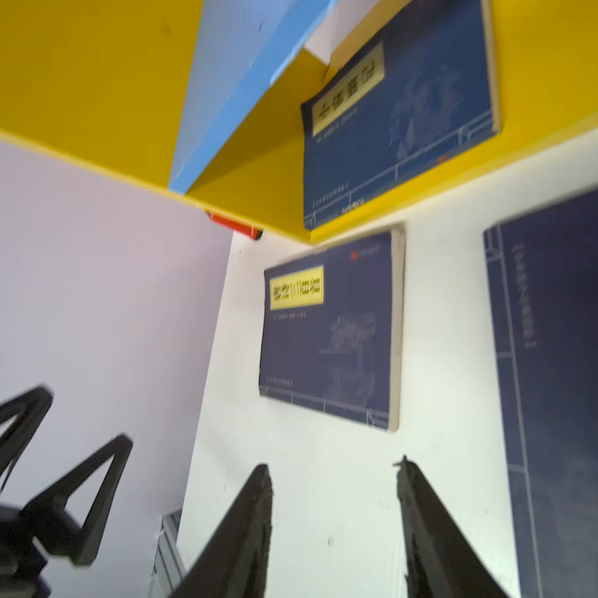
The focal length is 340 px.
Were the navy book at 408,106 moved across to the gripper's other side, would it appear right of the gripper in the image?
no

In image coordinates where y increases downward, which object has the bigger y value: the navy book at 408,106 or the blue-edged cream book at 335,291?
the blue-edged cream book

